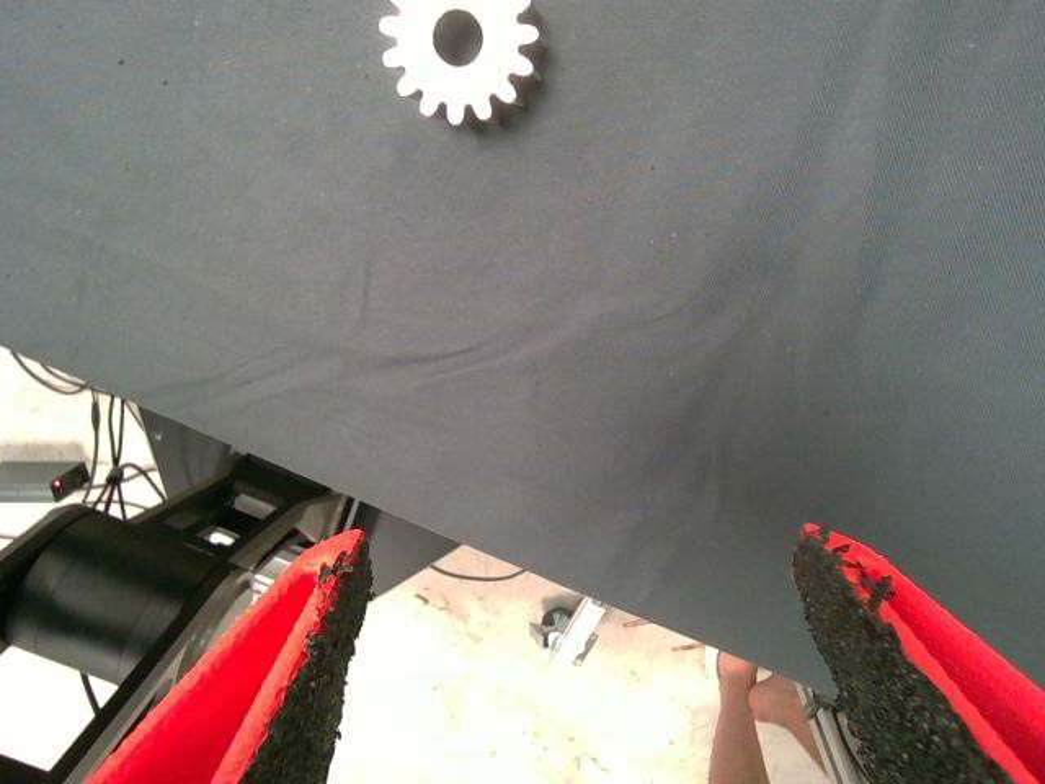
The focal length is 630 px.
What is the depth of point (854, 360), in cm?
24.2
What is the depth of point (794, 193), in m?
0.224
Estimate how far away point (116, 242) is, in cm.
25.9
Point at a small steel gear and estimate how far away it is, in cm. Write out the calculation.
Pixel: (466, 85)
Endpoints: (384, 62), (533, 62)
Apparent size = 533 - 384 = 149 px
Physical size ~ 4.9 cm
Distance = focal length * physical size / apparent size = 630 * 4.9 / 149 = 20.7 cm
